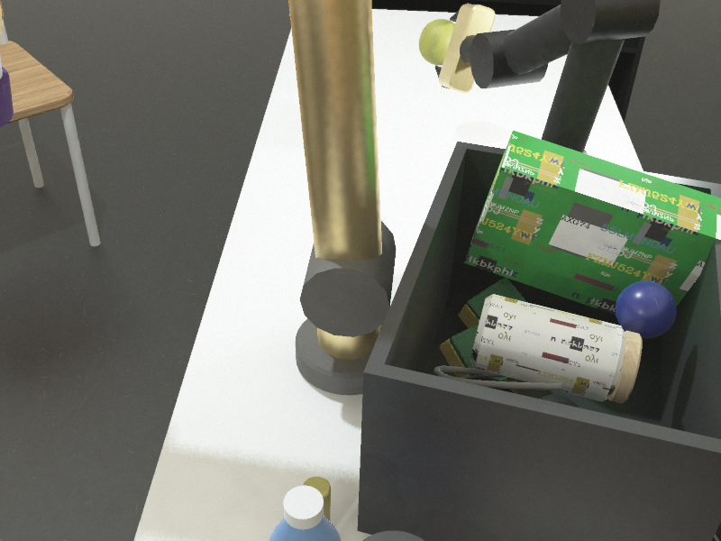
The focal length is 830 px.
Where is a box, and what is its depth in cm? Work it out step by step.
Position in the image: (590, 225)
Edge pixels: (488, 197), (702, 267)
Size in the image = sqrt((702 - 488)^2 + (267 - 197)^2) = 225 px
True size ≈ 23.4 cm
Distance from the camera = focal length * true size / size in the image = 830 * 23.4 / 225 = 86.3 cm
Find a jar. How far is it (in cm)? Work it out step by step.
Position in the image: (556, 349)
Edge pixels: (478, 330), (637, 370)
Size in the image = sqrt((637 - 478)^2 + (370 - 330)^2) = 164 px
True size ≈ 14.9 cm
Distance from the camera = focal length * true size / size in the image = 830 * 14.9 / 164 = 75.4 cm
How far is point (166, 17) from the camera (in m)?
3.613
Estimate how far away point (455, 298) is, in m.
1.091
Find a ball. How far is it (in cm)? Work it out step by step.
Position in the image: (645, 309)
Edge pixels: (619, 295), (672, 322)
Size in the image = sqrt((672 - 619)^2 + (322 - 295)^2) = 59 px
True size ≈ 5.5 cm
Distance from the camera = focal length * true size / size in the image = 830 * 5.5 / 59 = 77.4 cm
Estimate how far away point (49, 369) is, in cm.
193.1
